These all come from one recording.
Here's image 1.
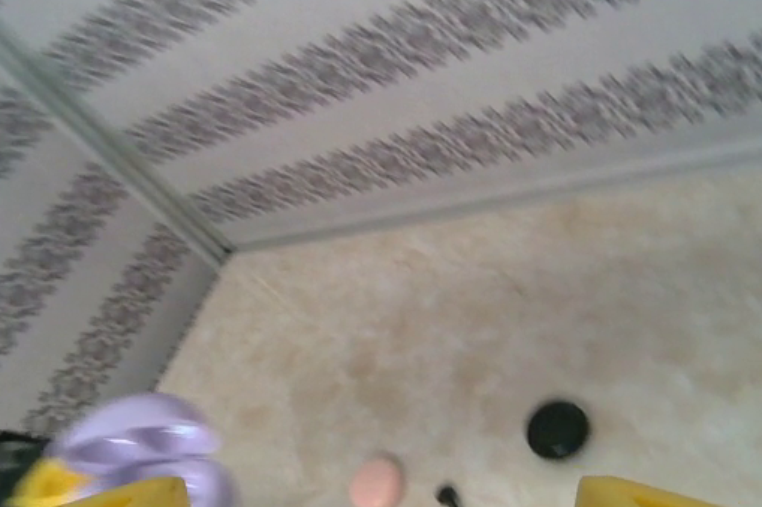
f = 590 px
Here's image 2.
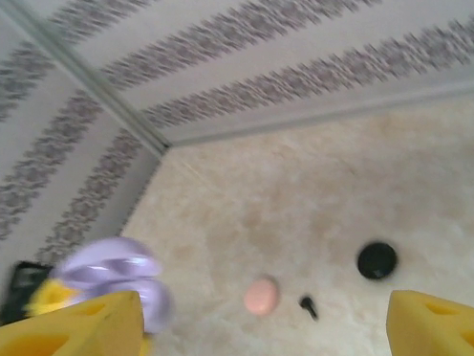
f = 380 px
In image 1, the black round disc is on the right.
